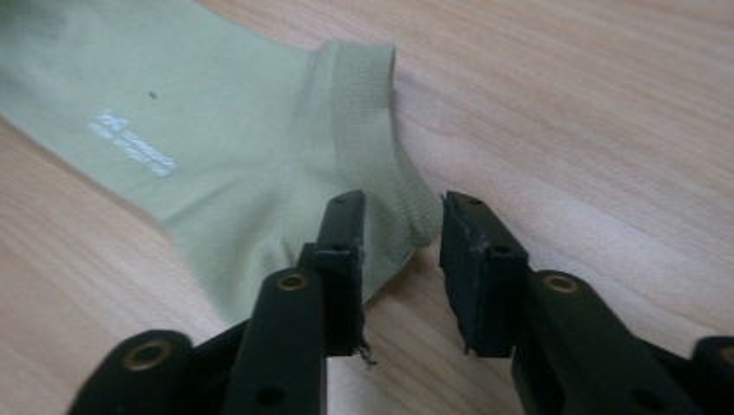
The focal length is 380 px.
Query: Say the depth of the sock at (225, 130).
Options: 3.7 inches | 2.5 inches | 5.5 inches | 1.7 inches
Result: 5.5 inches
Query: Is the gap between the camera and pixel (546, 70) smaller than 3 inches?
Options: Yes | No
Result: No
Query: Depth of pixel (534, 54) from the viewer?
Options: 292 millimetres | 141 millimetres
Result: 141 millimetres
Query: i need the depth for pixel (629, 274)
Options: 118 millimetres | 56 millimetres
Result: 118 millimetres
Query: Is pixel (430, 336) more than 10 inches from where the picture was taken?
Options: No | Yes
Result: No
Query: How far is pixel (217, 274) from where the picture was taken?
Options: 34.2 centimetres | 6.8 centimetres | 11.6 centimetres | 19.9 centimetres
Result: 11.6 centimetres
